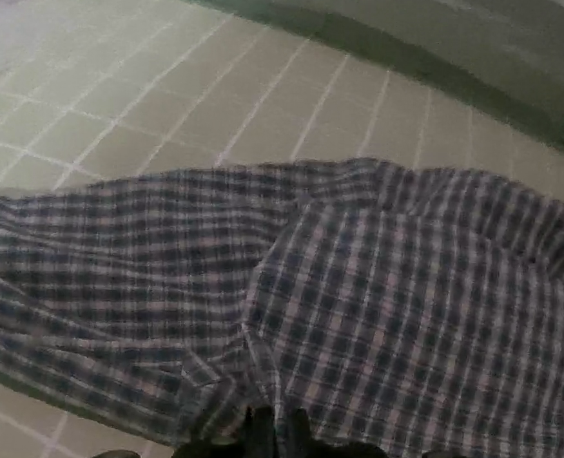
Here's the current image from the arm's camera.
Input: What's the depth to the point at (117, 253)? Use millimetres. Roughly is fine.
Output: 232 mm
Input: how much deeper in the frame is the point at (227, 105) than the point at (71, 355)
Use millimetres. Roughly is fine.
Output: 153 mm
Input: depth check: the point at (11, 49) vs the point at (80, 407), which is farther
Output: the point at (11, 49)
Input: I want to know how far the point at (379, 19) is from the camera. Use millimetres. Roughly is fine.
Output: 364 mm
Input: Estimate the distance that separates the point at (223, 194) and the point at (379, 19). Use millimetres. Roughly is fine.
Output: 218 mm
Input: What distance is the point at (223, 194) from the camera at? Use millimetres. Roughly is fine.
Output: 259 mm
